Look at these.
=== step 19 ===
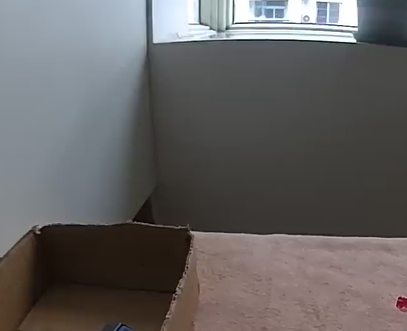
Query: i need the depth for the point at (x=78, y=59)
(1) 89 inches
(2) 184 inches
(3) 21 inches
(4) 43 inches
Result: 3
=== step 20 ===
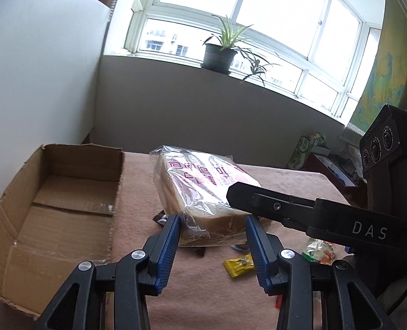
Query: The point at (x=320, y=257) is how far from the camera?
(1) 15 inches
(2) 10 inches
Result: 2
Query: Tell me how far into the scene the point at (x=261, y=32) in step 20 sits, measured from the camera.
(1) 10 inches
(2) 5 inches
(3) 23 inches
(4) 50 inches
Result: 4
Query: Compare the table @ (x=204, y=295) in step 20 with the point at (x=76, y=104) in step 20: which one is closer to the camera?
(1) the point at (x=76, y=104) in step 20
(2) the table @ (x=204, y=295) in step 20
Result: 2
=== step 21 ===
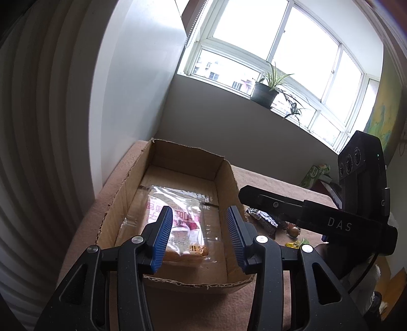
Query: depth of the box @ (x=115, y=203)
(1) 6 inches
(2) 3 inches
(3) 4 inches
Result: 1
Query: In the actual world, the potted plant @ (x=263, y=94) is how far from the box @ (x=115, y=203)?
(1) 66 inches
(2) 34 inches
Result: 2
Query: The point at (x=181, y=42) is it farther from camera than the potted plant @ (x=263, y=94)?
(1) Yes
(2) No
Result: 2
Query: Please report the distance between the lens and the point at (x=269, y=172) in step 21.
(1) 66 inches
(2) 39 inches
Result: 2
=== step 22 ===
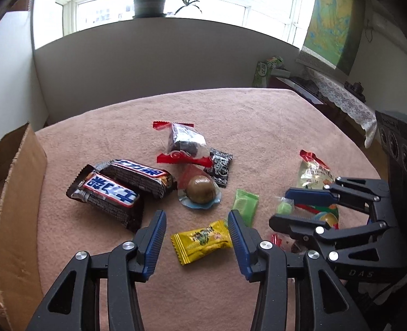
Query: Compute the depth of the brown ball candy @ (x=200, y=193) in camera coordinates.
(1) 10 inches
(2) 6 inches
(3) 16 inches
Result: 2
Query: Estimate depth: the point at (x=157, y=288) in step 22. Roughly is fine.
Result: 4 inches.
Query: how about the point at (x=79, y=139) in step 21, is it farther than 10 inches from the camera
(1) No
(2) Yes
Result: 1
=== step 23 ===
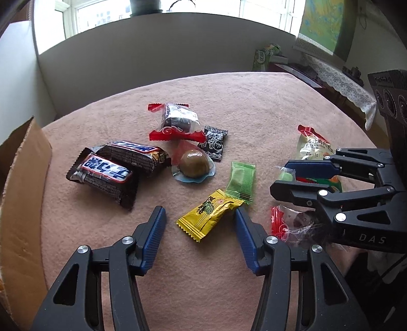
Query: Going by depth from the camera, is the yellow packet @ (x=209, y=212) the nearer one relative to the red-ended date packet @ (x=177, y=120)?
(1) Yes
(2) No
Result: 1
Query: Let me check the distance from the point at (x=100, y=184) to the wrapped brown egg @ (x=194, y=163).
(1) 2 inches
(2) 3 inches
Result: 2
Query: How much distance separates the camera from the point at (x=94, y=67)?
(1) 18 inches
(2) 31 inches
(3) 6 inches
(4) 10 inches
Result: 1
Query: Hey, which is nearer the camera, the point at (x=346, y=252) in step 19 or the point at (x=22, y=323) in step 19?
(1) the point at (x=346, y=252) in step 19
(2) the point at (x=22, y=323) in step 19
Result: 2
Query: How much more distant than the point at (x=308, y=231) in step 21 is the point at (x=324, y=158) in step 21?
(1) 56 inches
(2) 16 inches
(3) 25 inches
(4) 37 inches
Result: 3
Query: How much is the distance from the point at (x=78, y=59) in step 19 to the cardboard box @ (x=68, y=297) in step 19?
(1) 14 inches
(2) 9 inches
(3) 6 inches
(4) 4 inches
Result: 1
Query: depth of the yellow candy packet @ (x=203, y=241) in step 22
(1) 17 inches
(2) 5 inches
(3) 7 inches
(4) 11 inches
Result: 2
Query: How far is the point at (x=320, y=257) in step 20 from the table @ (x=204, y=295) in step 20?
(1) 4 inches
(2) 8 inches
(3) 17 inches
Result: 2
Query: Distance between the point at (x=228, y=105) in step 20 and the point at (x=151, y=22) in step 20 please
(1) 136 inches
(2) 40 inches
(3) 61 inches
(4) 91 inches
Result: 2
